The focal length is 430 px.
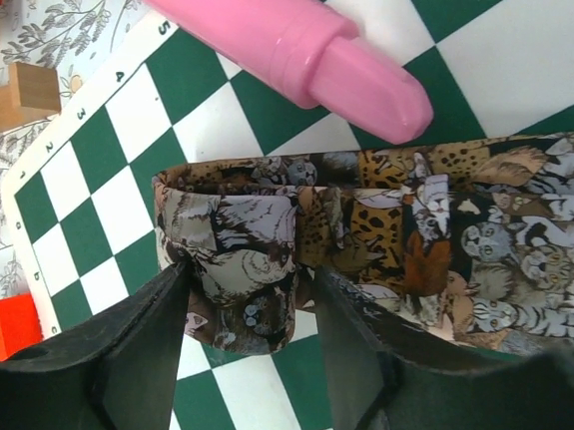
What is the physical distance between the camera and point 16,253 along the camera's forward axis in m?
0.284

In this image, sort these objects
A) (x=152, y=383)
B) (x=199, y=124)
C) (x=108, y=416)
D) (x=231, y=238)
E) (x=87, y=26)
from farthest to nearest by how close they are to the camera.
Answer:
(x=87, y=26)
(x=199, y=124)
(x=231, y=238)
(x=152, y=383)
(x=108, y=416)

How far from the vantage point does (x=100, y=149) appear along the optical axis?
0.745 ft

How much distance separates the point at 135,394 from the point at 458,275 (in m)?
0.098

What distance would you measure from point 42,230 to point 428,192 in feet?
0.784

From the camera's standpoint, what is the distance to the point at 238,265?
125 millimetres

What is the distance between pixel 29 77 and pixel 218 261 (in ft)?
0.601

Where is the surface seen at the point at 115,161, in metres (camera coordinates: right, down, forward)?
(-0.091, -0.029, 0.222)

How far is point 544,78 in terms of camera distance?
5.06 inches

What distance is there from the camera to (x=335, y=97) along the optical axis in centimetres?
13.5

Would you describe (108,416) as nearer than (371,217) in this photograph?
Yes

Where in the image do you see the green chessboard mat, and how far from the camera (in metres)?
(92, 215), 0.236 metres

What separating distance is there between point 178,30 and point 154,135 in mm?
50

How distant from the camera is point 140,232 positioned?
21.8 centimetres

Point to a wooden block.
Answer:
(12, 98)

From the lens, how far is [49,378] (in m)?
0.048

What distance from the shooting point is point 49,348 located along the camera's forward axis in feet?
0.237

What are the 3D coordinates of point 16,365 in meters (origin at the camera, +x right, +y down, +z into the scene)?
(-0.038, 0.021, 0.056)

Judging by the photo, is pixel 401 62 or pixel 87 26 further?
pixel 87 26

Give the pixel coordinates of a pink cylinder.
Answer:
(300, 36)
